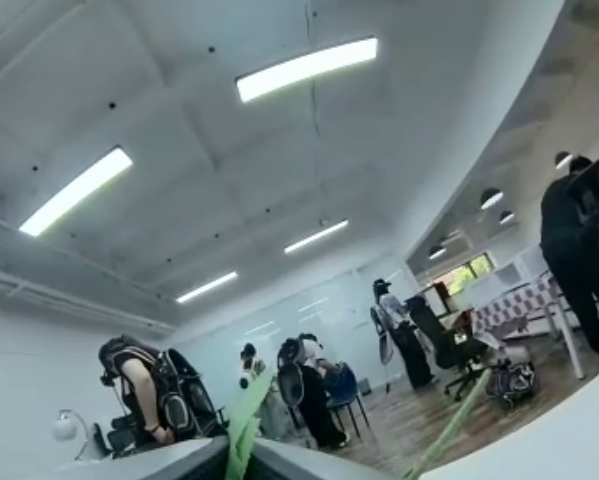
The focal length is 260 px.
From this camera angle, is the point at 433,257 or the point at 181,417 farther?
the point at 433,257

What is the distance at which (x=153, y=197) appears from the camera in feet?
10.993

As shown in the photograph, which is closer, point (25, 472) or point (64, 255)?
point (25, 472)

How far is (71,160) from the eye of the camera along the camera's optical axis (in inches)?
88.01

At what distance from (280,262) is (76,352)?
4.305 m

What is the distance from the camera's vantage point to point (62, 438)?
733mm

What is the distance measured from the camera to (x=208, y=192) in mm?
3845

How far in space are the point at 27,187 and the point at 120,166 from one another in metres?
1.587

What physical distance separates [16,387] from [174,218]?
3227 millimetres

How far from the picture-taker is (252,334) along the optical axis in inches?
205.01

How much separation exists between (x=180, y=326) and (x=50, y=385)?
335.4 centimetres

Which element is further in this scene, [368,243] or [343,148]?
[368,243]

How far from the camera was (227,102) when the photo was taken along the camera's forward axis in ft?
9.370

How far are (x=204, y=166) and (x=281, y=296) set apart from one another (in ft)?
10.437

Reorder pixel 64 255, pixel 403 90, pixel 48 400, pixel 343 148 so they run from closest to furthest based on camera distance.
1. pixel 48 400
2. pixel 64 255
3. pixel 403 90
4. pixel 343 148

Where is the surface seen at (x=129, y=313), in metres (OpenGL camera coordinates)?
(-2.904, -1.184, -3.802)

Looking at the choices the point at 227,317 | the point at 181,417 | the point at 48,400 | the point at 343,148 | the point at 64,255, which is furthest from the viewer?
the point at 227,317

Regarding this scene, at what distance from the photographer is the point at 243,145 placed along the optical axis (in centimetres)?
346.9

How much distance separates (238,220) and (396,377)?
14.015 feet

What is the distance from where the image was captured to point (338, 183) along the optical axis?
17.307ft

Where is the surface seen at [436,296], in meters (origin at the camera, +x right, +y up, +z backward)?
(1.974, -0.719, -3.682)

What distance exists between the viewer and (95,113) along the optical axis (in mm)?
2072

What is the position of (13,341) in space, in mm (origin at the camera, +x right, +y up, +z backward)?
(-3308, -1020, -1805)
